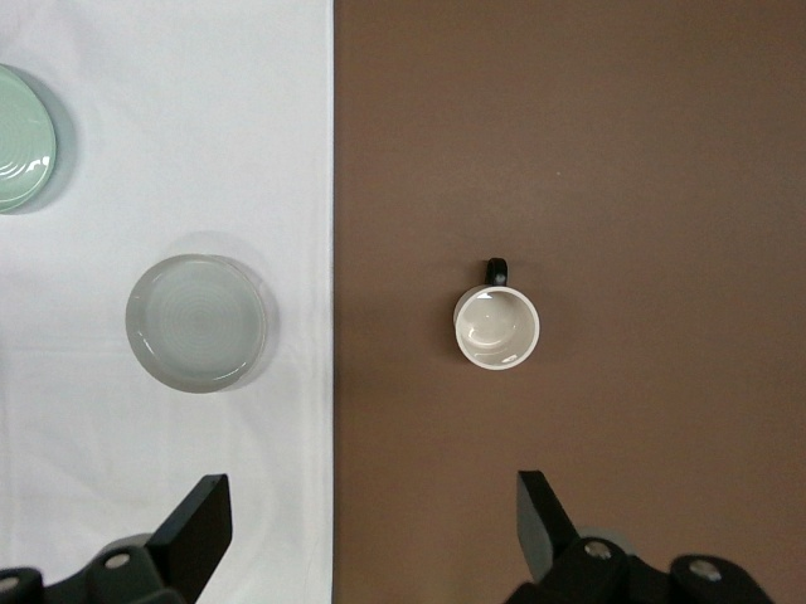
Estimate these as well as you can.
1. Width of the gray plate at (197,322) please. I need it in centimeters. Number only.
18.9
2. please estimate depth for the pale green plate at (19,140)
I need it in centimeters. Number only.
62.0
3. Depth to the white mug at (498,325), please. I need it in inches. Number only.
24.9
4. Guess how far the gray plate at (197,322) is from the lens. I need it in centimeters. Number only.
64.3
